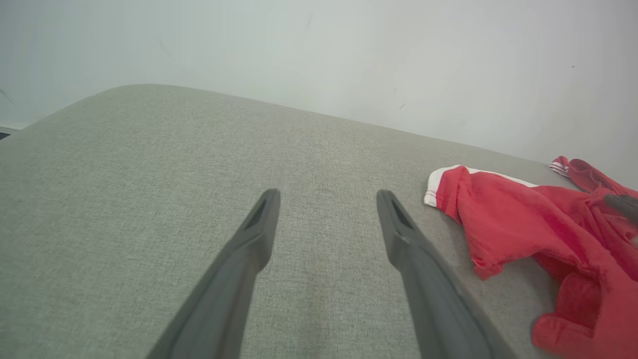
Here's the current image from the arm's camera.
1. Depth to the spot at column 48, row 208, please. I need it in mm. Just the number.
179
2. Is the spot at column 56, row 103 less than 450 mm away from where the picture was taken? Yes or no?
no
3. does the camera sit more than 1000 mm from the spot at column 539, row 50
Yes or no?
no
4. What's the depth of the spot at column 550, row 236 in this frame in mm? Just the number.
202
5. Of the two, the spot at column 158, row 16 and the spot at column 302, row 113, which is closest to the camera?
spot at column 302, row 113
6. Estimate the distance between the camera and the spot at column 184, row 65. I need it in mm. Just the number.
555
